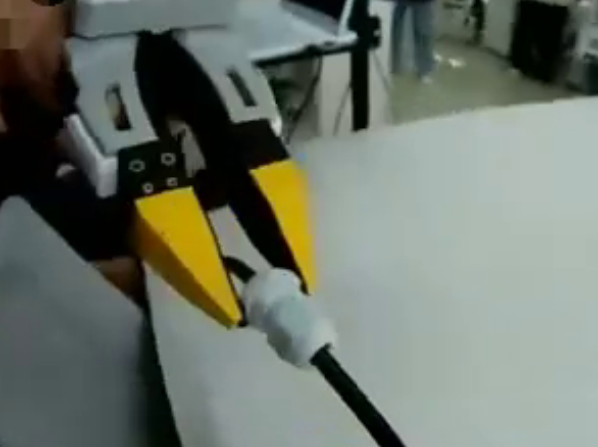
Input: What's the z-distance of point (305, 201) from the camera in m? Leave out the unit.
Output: 0.17
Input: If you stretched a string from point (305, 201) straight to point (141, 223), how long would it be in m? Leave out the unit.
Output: 0.06
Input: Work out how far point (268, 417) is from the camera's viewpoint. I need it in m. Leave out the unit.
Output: 0.29
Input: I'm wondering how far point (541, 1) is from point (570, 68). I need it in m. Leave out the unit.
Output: 0.65
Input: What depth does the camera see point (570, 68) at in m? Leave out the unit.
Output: 2.96
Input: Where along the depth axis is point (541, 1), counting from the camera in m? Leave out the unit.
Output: 2.88
